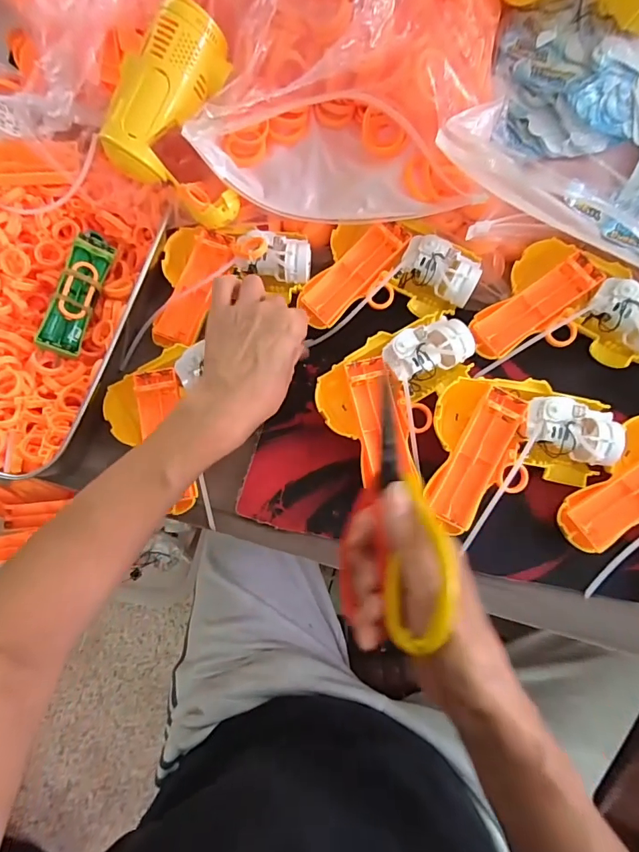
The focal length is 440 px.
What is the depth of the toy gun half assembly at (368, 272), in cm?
40.5
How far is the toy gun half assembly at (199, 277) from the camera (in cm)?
40.0
